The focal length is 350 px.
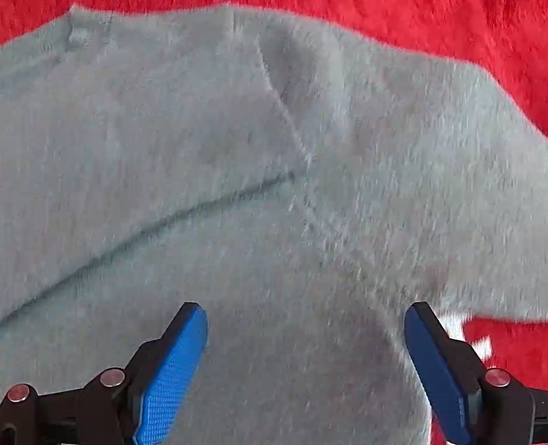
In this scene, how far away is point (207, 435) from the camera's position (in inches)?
4.47

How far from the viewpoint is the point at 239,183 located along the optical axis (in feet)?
0.471

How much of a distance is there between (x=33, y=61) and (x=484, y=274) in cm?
29.6

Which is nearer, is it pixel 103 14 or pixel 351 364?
pixel 351 364

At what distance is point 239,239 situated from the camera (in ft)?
0.462

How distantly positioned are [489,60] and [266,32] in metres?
0.162

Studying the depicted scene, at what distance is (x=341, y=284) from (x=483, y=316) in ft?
0.223

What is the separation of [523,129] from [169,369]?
0.214 m

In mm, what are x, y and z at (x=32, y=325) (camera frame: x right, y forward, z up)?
(-110, 123, -46)

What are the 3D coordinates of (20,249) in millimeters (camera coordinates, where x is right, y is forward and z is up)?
(-117, 128, -13)

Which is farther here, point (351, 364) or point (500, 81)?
point (500, 81)

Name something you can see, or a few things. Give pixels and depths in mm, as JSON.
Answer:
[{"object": "small grey fuzzy sweater", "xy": [166, 181], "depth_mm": 145}]

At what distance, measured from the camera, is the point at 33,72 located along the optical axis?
0.590ft

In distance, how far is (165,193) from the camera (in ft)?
0.469

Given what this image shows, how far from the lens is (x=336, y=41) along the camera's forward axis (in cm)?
16.5

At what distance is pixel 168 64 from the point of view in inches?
6.53

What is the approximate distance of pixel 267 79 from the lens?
15.9 cm

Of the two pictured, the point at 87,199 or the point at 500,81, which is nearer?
the point at 87,199
